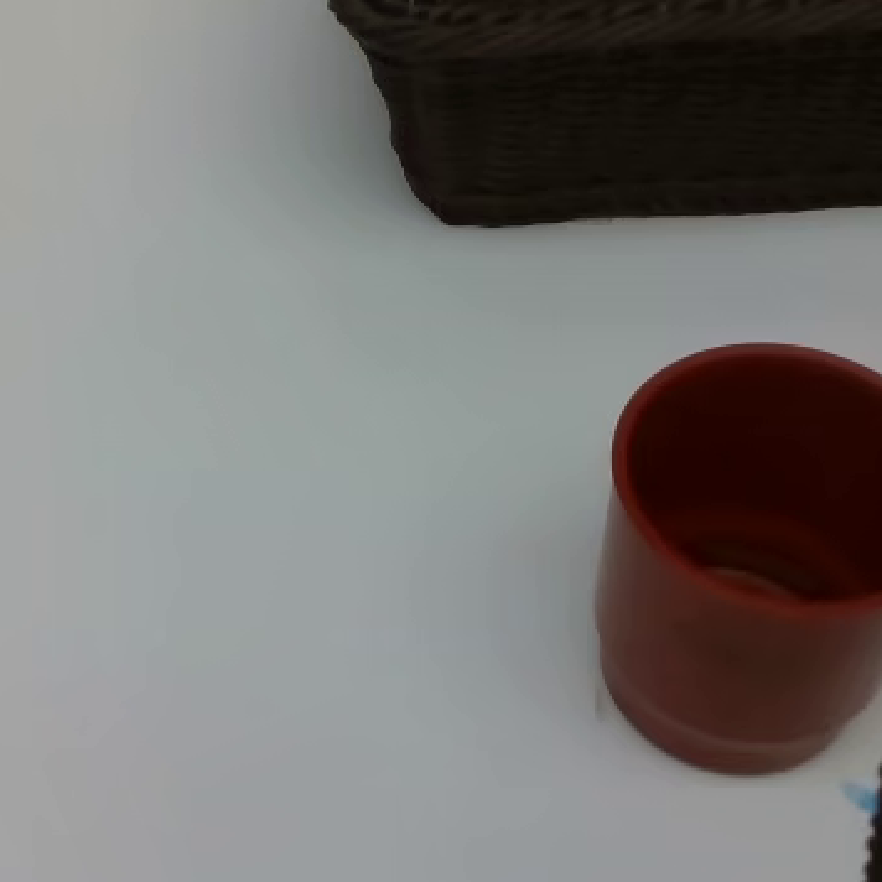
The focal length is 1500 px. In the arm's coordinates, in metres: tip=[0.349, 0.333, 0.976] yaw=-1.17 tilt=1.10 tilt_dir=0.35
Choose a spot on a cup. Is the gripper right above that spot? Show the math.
Cup: pixel (784, 551)
Going straight down, the gripper lands: below the image
Gap right in the image ≈ 0.145 m
Gap up in the image ≈ 0.200 m
Image right, in the arm's axes = (cos(yaw), sin(yaw)) = (cos(-1.17), sin(-1.17)) = (0.390, -0.921)
Image up, in the arm's axes = (-sin(yaw), cos(yaw)) = (0.921, 0.390)
Move = gap right · image right + gap up · image up = 0.145 · (0.390, -0.921) + 0.200 · (0.921, 0.390) = (0.241, -0.056) m
Goal = tip + move = (0.349, 0.333) + (0.241, -0.056) = (0.590, 0.277) m
Length of the move = √(0.241² + (-0.056)²) = 0.247 m
Lined up (within 0.02 m)? 0.247 ≥ 0.02, so no
